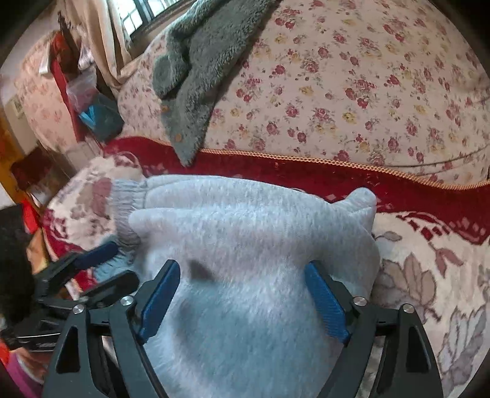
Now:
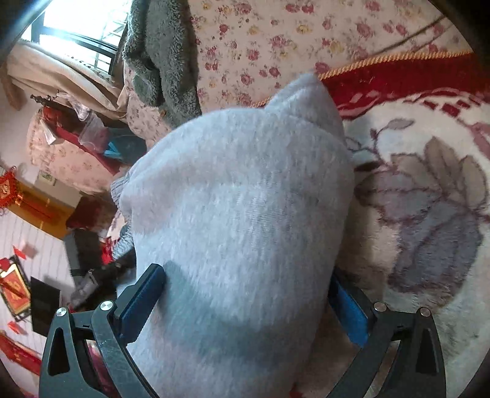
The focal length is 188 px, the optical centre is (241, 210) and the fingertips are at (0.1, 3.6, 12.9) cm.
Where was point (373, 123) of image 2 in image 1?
[373, 228]
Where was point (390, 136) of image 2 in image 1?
[384, 244]
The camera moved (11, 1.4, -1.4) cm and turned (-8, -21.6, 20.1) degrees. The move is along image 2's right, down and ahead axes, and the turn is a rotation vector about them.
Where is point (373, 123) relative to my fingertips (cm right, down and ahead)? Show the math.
Same point in image 1: (373, 228)
Lens distortion: too large to triangulate
Estimated depth ≈ 15.0 cm
Right of the camera ≈ 14.2 cm
Down from the camera ≈ -9.4 cm
From the fingertips = (right, down, depth) − fingertips = (14.2, -9.4, 15.0) − (0.1, 3.6, 12.9) = (14.1, -13.0, 2.1) cm
Is that point where the fingertips would close? no
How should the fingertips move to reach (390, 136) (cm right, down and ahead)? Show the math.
Same point in image 1: (384, 244)
Lens distortion: too large to triangulate
Estimated depth ≈ 12.5 cm
Right of the camera ≈ 14.0 cm
Down from the camera ≈ -6.9 cm
From the fingertips = (right, down, depth) − fingertips = (14.0, -6.9, 12.5) − (0.1, 3.6, 12.9) = (13.9, -10.5, -0.4) cm
Is that point where the fingertips would close? no
